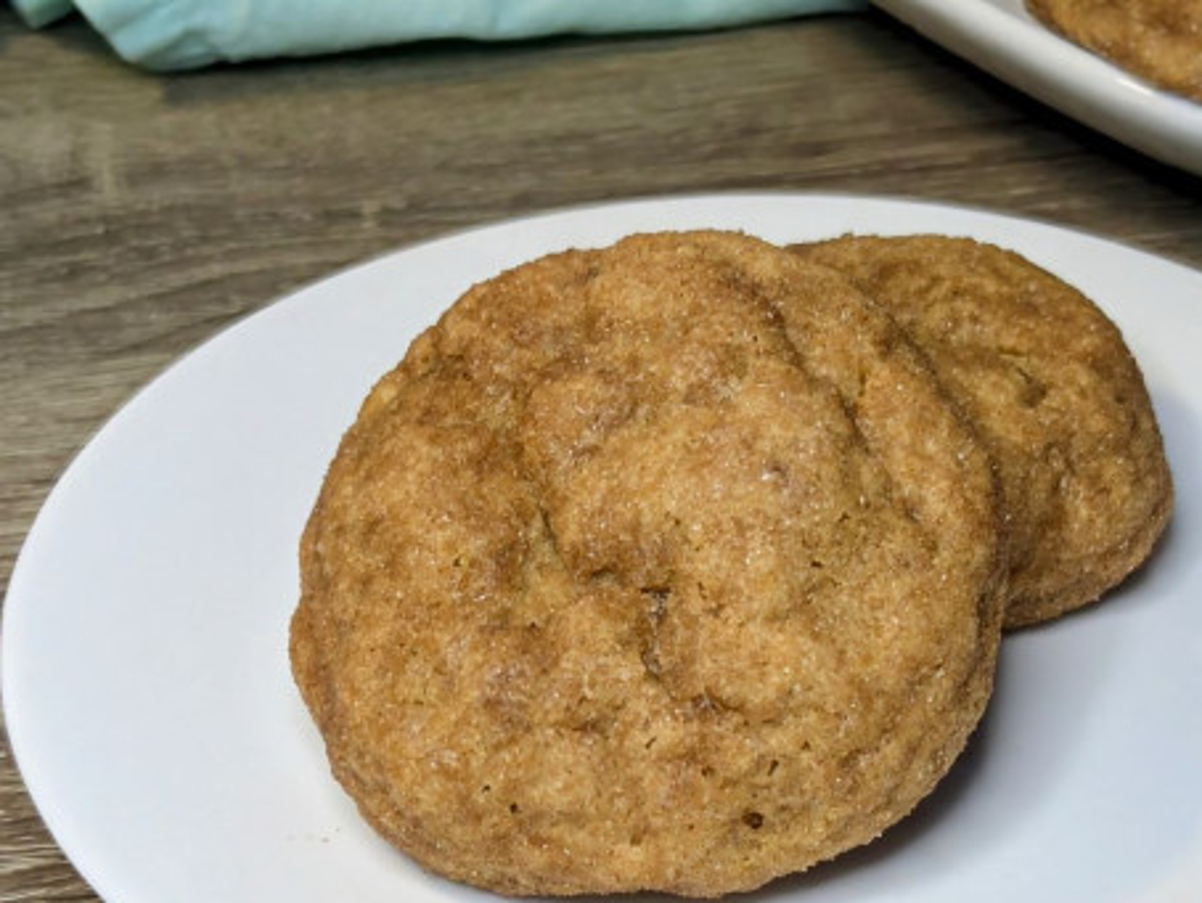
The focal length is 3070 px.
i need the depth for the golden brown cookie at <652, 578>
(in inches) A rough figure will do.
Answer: Roughly 13 inches
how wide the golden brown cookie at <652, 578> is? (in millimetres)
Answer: Roughly 78 millimetres
